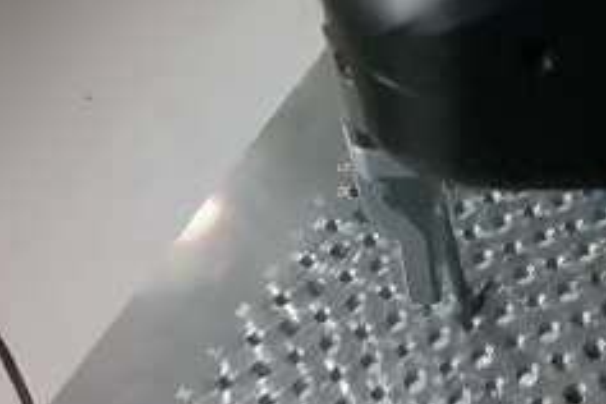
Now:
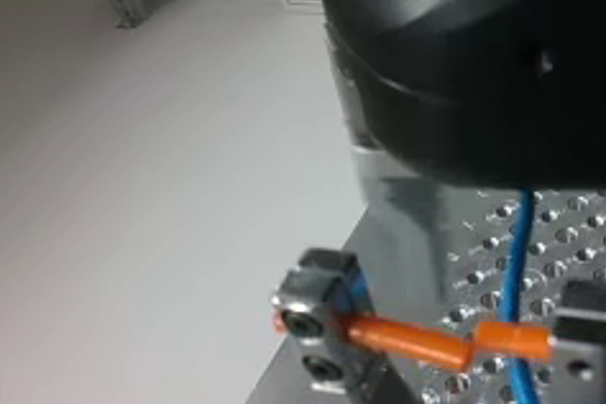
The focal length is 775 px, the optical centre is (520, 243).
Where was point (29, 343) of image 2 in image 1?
[119, 54]
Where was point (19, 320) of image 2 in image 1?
[109, 32]
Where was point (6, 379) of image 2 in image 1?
[99, 83]
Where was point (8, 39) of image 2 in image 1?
out of view
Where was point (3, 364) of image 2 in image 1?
[97, 69]
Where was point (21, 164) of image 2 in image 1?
out of view
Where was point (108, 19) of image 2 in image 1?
out of view
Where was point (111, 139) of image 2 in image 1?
out of view
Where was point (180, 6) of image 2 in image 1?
out of view
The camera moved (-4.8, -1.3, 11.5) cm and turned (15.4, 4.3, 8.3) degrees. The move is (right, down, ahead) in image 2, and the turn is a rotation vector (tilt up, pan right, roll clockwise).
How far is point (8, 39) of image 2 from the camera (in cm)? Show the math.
Same point in image 1: out of view, so can't triangulate
Estimated depth: about 207.8 cm
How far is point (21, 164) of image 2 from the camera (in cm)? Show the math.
Same point in image 1: out of view, so can't triangulate
Estimated depth: about 168.3 cm
